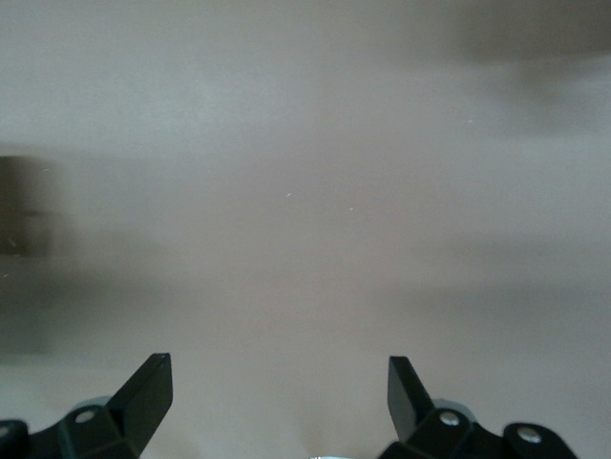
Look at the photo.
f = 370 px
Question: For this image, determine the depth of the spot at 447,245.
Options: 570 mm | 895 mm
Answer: 570 mm

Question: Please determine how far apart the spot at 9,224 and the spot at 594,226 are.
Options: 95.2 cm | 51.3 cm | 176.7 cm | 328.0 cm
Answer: 95.2 cm

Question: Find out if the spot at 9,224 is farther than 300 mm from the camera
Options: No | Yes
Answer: Yes

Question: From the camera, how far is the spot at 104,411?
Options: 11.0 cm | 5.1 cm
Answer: 11.0 cm

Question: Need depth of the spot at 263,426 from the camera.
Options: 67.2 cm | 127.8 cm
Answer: 67.2 cm

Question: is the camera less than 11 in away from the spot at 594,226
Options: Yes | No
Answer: No

